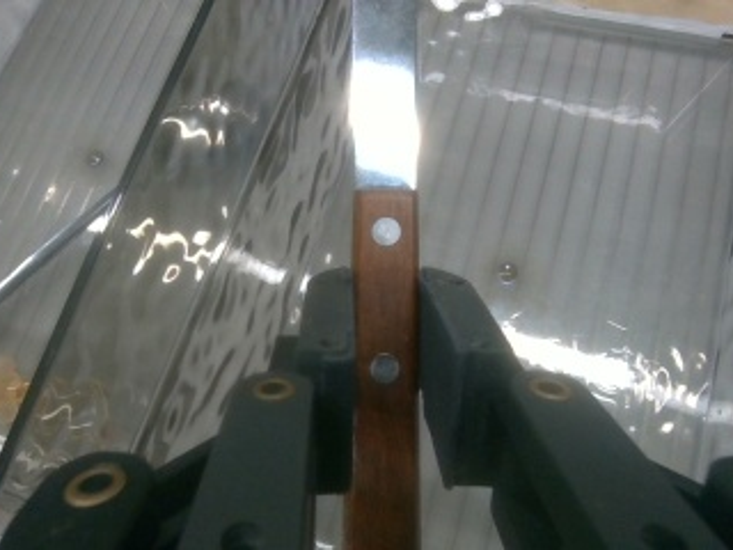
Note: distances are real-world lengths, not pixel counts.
From the spot at (207, 177) to the spot at (653, 161) it is 6.8 inches.
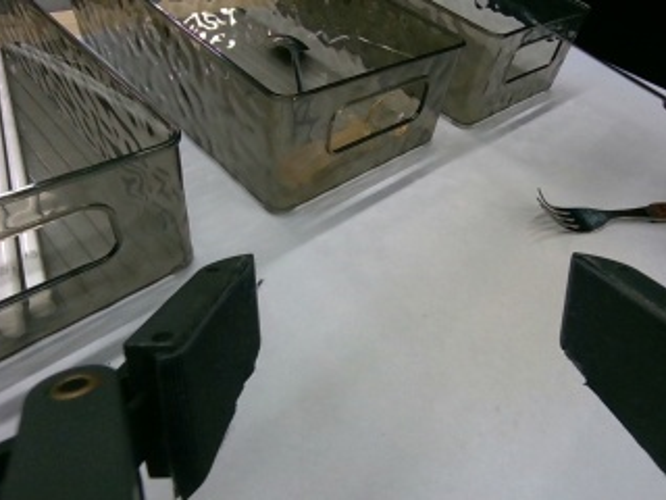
From the spot at (621, 309) to the spot at (404, 190) it is 8.9 inches.
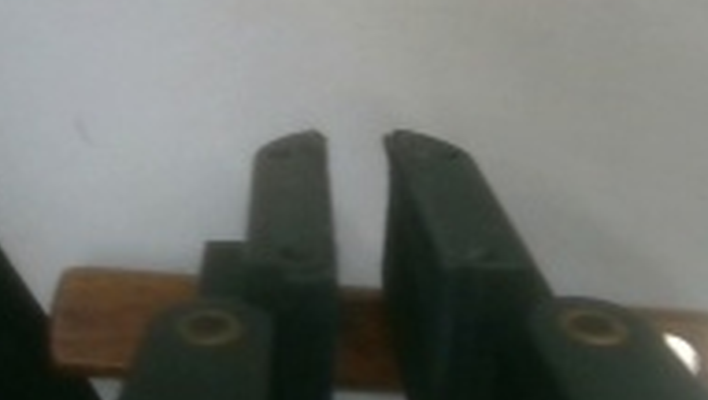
From the spot at (535, 331) to the spot at (354, 183) it is 2.6 inches.
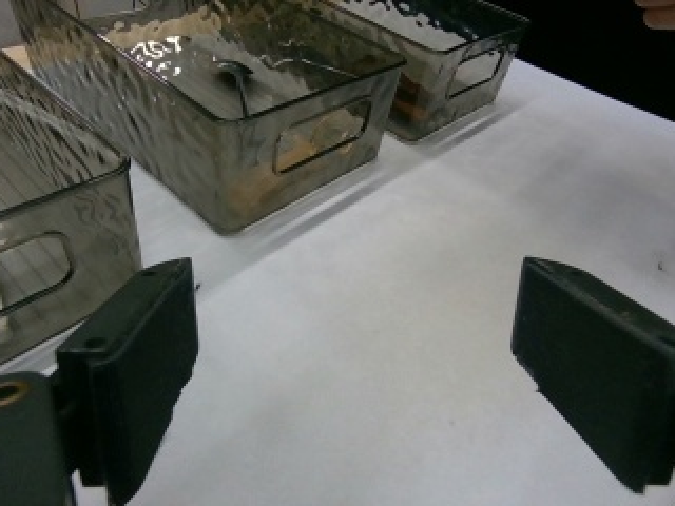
From the spot at (93, 256) to the spot at (583, 380) it is 7.3 inches.
